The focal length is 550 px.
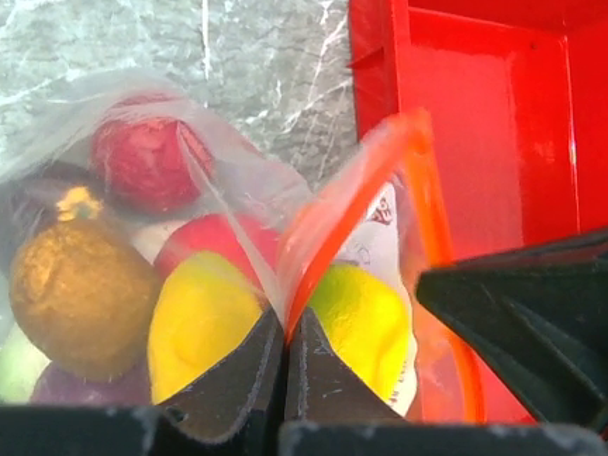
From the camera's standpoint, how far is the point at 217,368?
3.83 inches

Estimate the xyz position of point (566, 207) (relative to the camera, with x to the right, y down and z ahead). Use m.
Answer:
(0.257, -0.020, 0.533)

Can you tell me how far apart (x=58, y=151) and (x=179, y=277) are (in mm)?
126

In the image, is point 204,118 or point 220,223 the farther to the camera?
point 204,118

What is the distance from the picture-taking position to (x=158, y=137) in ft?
0.998

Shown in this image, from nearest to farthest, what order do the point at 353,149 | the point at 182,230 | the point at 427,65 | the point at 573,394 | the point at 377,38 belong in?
the point at 573,394 < the point at 182,230 < the point at 377,38 < the point at 353,149 < the point at 427,65

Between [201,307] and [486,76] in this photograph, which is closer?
[201,307]

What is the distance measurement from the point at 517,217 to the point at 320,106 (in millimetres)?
218

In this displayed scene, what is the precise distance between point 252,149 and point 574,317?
0.255 m

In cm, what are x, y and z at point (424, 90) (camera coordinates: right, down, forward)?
(9.9, -11.2, 45.4)

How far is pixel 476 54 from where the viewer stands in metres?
0.484

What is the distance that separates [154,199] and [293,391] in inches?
8.43

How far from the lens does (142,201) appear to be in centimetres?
28.4

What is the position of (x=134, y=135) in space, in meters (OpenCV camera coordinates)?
(-0.093, -0.050, 0.306)

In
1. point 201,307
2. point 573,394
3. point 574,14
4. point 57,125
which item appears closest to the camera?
point 573,394

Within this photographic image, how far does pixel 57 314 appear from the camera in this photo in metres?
0.238

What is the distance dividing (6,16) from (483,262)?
29.4cm

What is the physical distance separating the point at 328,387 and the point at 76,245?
19.4cm

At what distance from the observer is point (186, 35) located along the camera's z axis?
14.43 inches

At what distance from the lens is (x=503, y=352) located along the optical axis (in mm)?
190

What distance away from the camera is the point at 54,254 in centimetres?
24.5

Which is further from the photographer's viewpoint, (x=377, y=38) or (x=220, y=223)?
(x=377, y=38)

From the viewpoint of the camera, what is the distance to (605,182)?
0.517 metres
